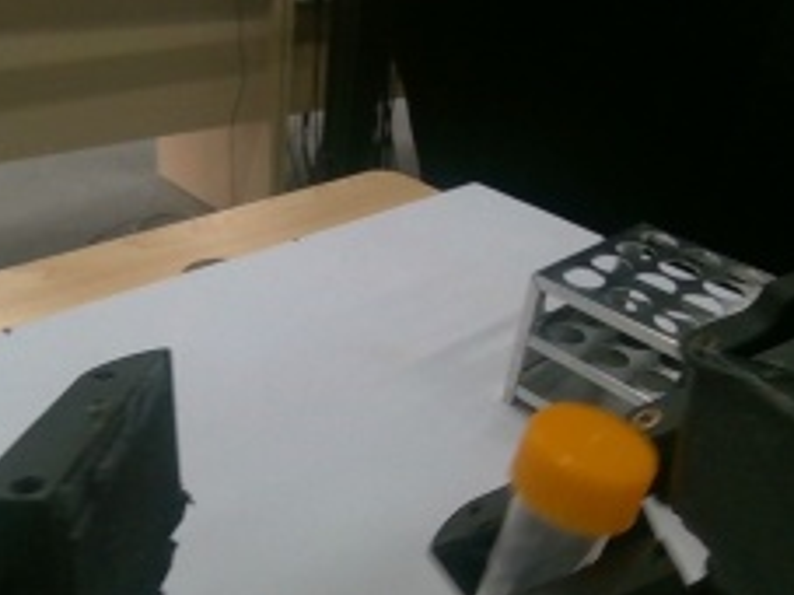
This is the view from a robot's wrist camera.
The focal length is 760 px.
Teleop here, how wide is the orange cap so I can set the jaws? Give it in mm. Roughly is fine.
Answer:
19
